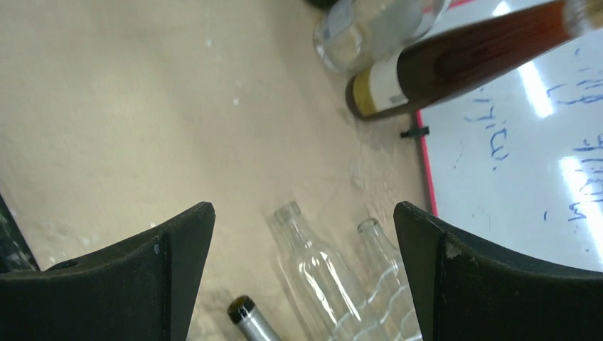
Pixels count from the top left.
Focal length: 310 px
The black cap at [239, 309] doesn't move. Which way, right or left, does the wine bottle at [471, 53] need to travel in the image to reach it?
left

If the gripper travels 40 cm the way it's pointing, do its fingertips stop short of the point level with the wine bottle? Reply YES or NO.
NO

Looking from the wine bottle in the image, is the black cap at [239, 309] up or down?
down

